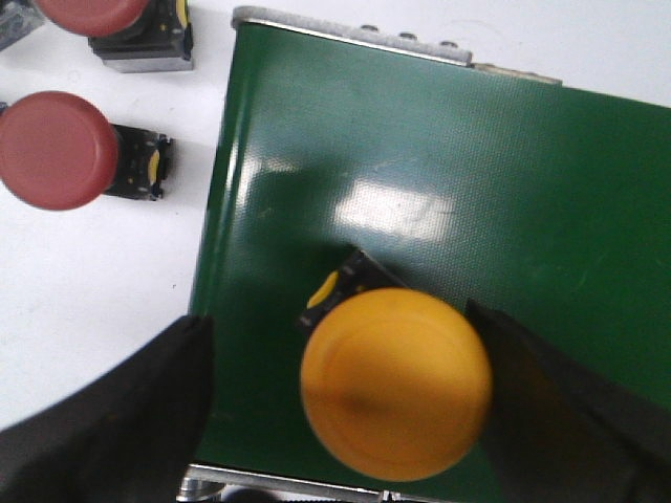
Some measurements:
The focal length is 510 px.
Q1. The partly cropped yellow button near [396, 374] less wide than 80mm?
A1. Yep

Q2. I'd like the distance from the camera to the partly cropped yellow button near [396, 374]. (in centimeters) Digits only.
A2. 10.8

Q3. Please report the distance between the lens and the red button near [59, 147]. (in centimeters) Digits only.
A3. 16.3

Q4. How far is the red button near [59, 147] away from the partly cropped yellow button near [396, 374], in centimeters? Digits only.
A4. 12.7

